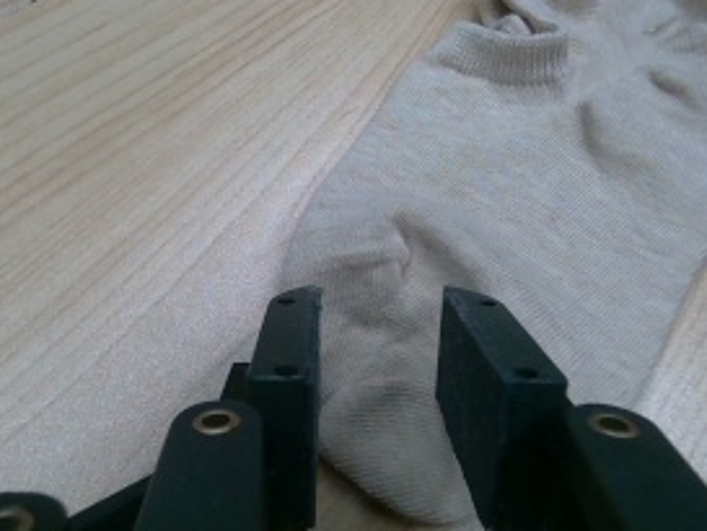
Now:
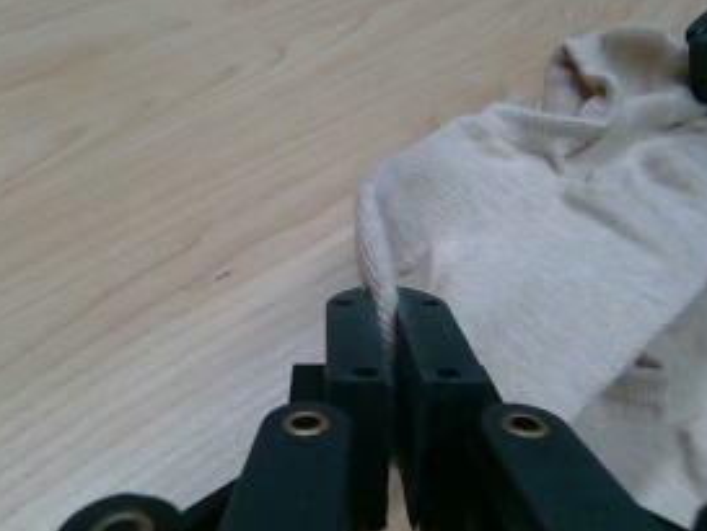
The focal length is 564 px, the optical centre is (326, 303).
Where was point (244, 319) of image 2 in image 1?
[69, 43]
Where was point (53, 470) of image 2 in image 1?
out of view
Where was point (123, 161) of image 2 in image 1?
out of view
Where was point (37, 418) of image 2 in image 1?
out of view
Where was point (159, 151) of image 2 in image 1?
out of view
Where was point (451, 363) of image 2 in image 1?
on the gripper
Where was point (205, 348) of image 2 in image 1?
[21, 77]
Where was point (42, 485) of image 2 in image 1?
out of view
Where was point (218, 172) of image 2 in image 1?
out of view
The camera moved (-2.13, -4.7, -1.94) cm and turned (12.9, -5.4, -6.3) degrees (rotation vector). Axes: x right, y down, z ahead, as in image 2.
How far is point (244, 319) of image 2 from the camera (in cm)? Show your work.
In image 1: (69, 43)
Lens distortion: small
Corrected for the turn = (69, 43) rotated by (-12.9, 5.4, 6.3) degrees = (167, 170)
Parallax in y = 170 - 319 = -149 px
Pixels from centre = 170 - 303 = -133 px
Depth = (focal length * move down - pixels from centre * move ahead) / parallax = (564 * (-4.7) - (-133) * (-1.94)) / (-149) = (-2650.8 - 258.02) / (-149) = -2908.82 / (-149) = 19.5 cm
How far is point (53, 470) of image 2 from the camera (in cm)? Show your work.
In image 1: out of view, so can't triangulate
Depth: about 15.7 cm
